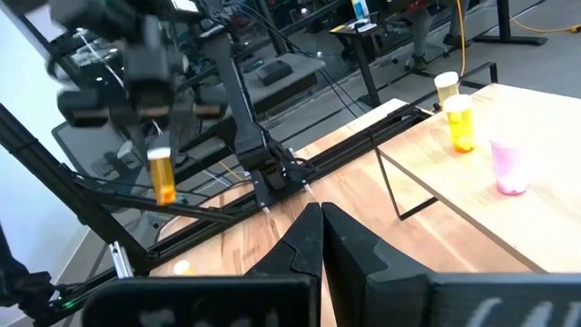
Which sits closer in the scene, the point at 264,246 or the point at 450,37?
the point at 264,246

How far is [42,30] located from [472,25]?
4492mm

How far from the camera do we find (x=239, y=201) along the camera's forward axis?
72.0cm

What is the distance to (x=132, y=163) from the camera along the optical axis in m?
2.48

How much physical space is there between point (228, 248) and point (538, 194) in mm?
535

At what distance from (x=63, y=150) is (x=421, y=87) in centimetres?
313.1

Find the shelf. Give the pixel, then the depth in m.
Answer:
(427, 143), 0.378 m

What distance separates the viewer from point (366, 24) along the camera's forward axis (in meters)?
2.25

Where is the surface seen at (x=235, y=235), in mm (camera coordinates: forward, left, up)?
(653, 135, -160)

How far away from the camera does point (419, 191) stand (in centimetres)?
52.3

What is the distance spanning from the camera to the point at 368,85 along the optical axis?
2.71 m

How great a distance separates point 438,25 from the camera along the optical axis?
11.205 feet

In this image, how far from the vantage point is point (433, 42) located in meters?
3.34

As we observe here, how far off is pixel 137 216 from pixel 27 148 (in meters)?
2.21

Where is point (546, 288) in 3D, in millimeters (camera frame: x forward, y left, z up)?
(35, -30, -15)

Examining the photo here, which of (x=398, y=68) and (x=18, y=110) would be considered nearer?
(x=18, y=110)

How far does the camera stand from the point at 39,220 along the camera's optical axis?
2498 millimetres

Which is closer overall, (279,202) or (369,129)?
(279,202)
